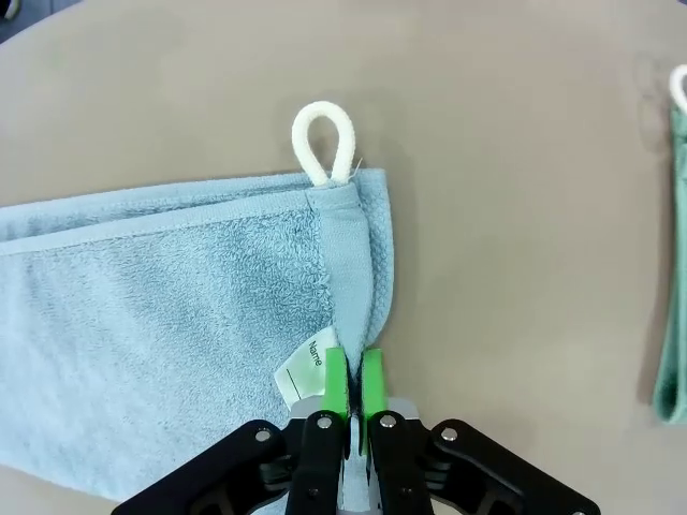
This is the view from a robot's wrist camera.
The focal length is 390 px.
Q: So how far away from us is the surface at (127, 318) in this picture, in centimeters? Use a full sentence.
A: In this image, the depth of the surface at (127, 318) is roughly 16.3 centimeters.
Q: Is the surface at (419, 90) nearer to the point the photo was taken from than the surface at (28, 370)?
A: yes
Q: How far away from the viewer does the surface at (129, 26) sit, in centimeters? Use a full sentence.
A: The surface at (129, 26) sits 13.8 centimeters from the camera.
